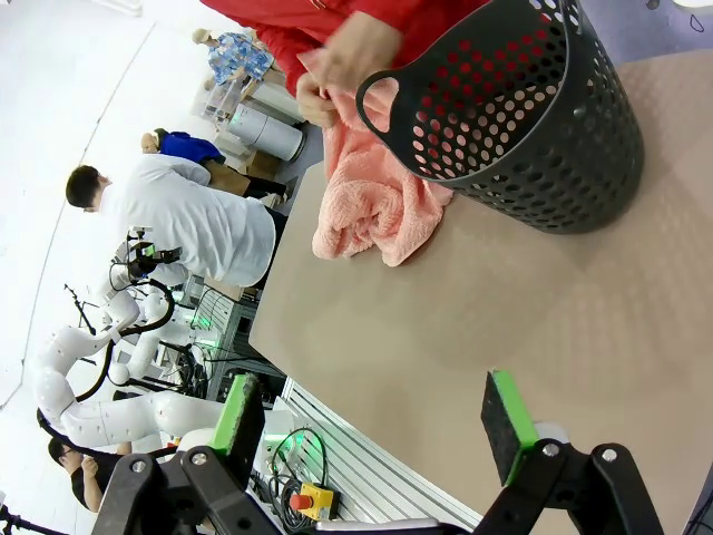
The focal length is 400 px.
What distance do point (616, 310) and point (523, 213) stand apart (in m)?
0.142

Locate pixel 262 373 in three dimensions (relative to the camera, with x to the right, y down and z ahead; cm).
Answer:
(-57.4, 59.2, 232.6)

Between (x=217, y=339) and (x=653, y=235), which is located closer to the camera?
(x=653, y=235)

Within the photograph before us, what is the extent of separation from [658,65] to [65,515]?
4.780m

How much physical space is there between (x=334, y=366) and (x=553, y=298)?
0.456 meters

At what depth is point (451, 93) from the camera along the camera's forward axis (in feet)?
1.494

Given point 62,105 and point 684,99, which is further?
point 62,105

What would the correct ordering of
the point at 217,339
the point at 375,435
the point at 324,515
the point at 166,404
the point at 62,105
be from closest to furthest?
the point at 375,435 → the point at 324,515 → the point at 166,404 → the point at 217,339 → the point at 62,105

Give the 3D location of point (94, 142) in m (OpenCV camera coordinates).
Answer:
(-2.484, -1.251, 3.081)

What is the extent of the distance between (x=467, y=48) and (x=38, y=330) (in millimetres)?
4044

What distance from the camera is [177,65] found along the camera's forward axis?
11.135 feet

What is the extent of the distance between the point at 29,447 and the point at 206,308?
8.531 feet

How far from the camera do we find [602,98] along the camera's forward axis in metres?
0.262

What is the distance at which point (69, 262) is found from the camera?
3045mm

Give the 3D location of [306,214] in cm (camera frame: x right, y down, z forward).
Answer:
(-14.7, -17.4, 114.6)

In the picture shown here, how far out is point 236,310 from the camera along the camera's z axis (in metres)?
2.103

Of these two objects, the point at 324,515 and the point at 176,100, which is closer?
the point at 324,515

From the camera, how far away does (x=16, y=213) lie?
272.1 cm

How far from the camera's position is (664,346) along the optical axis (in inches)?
11.73

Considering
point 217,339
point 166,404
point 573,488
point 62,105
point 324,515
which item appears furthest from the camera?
point 62,105

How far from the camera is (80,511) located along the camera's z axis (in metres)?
2.801

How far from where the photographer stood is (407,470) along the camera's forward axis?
701 millimetres

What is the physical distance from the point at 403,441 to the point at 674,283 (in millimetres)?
411
